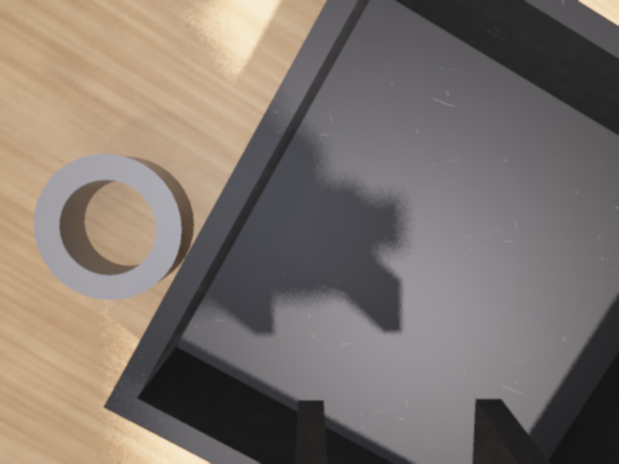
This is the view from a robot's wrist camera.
The image puts the tray at pixel (406, 246) at a depth of 18 cm.
A string stretched from point (29, 169) to the tray at pixel (406, 246) would measure 14 cm.
The camera sees point (200, 308) at a depth of 18 cm.
The estimated depth of point (29, 169) from the camera is 18 cm.
